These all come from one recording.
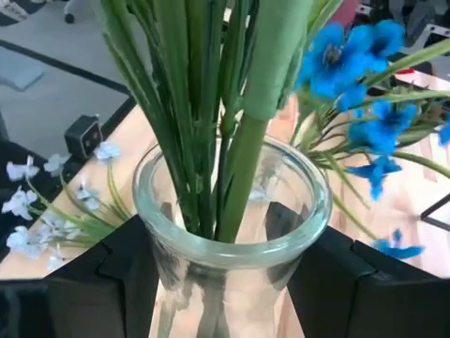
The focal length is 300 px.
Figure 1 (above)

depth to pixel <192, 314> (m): 0.087
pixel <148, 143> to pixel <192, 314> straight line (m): 0.417
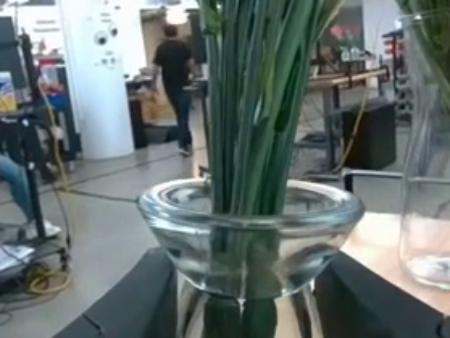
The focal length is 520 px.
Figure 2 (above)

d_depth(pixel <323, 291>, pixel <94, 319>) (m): 0.024
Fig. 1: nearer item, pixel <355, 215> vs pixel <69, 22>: pixel <355, 215>
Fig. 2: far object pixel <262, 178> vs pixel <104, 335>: pixel <262, 178>
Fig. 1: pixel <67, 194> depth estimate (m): 0.394
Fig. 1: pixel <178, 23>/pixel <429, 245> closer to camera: pixel <178, 23>
